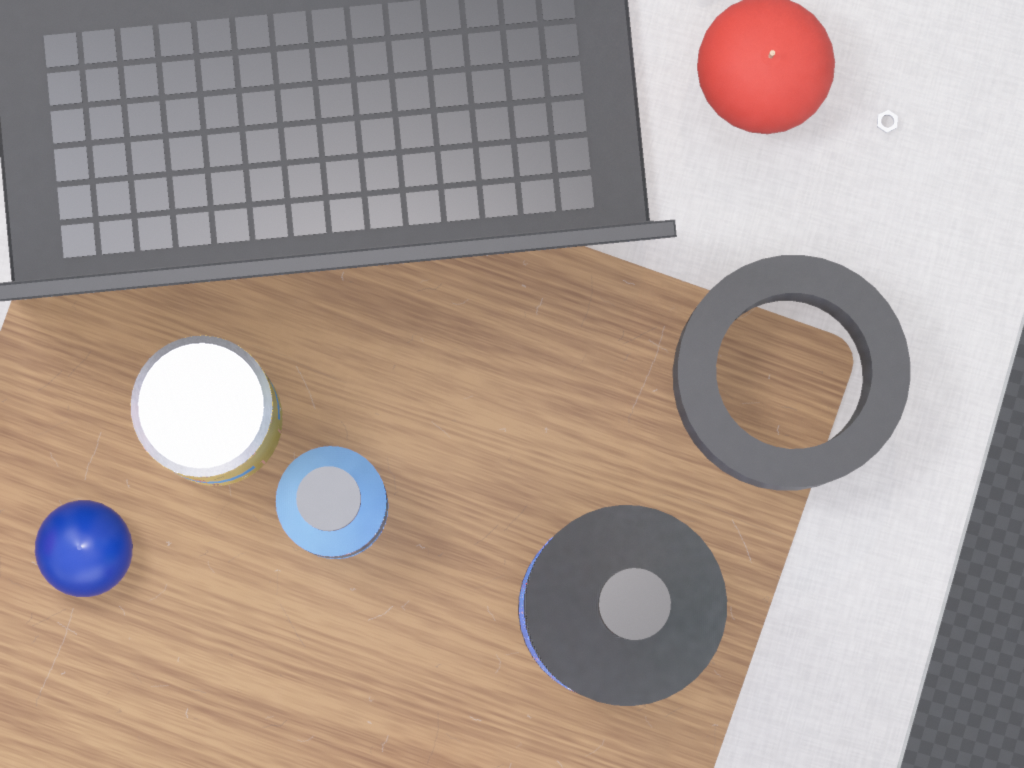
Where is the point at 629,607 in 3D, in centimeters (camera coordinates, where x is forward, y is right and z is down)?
(168.4, 4.9, 9.3)

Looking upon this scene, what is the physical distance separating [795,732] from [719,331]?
0.205 m

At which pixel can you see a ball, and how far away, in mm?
[83,548], 1945 mm

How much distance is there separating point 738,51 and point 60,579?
416 mm

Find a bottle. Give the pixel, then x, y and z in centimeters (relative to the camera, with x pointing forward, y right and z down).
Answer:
(623, 606), at (168.4, 4.7, 9.3)

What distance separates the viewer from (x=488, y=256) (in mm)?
2005

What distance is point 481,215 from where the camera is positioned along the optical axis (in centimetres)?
199.4

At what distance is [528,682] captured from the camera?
1992 millimetres

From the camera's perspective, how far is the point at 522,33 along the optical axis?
199.9 centimetres

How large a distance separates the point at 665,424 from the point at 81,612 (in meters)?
0.303

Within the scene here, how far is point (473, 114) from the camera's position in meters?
1.997

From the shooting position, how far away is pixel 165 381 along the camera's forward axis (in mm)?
1876

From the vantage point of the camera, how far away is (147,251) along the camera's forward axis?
199.0cm

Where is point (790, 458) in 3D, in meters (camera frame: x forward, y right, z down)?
(1.953, 0.135, 0.036)

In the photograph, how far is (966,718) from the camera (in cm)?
276.2

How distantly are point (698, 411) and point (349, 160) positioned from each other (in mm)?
215
